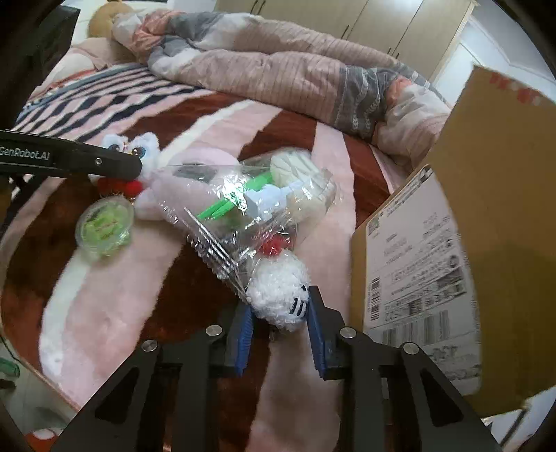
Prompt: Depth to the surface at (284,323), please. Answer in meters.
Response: 0.098m

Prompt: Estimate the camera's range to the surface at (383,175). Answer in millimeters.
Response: 323mm

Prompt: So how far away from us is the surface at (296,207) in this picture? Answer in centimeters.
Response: 12.1cm

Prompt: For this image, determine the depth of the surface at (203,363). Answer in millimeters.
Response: 60mm

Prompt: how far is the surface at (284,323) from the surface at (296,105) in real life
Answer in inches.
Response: 16.3in

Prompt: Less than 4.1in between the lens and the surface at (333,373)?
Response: Yes

